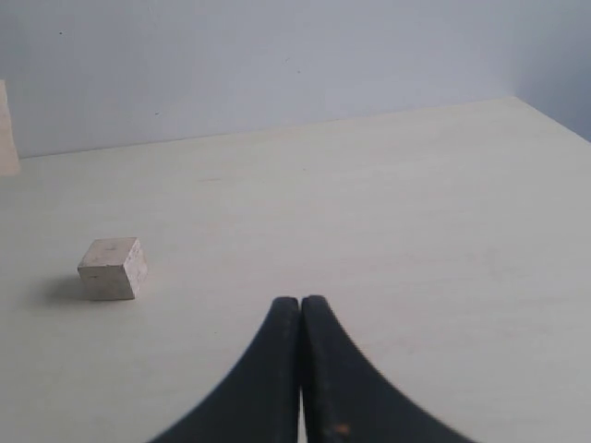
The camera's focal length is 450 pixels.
If we only count the gripper's forward direction, how far is the small cube at column 112, row 269 from the fingertips (cm)? Format: JSON -> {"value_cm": 23.4}
How far laterally do the gripper fingers have to travel to be aligned with the small cube at column 112, row 269 (cm)? Format: JSON Count right as positive. -> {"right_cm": -14.8}
